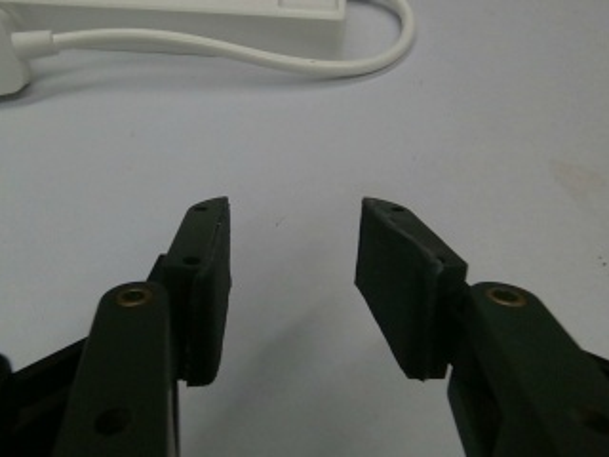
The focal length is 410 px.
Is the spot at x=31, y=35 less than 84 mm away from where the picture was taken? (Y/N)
N.
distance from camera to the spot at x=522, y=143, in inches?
7.6 in.
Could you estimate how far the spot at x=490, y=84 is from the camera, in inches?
8.4 in.
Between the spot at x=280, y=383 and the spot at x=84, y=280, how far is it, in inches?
3.0 in.
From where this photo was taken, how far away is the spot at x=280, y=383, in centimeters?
12.7 cm.
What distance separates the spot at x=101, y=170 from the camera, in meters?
0.166 m.
